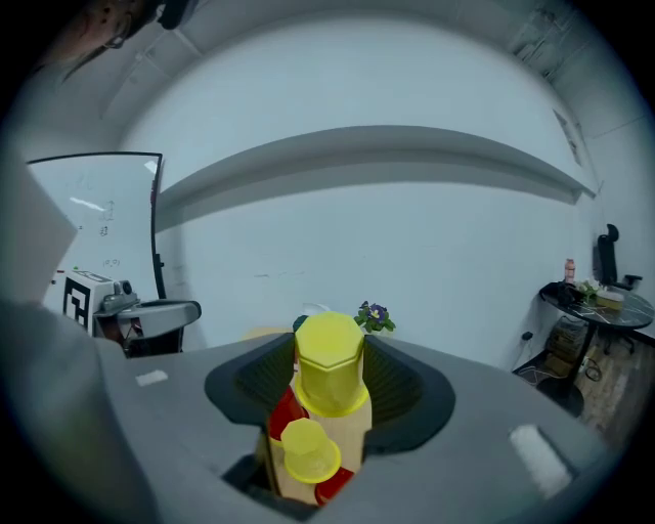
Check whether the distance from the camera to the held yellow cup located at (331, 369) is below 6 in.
yes
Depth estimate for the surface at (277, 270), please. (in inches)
approximately 25.6 in
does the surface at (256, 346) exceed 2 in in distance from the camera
yes
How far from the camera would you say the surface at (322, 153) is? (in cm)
approximately 57.1 cm
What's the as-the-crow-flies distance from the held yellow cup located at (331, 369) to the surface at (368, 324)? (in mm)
approximately 400 mm
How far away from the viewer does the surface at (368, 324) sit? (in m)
approximately 0.451 m
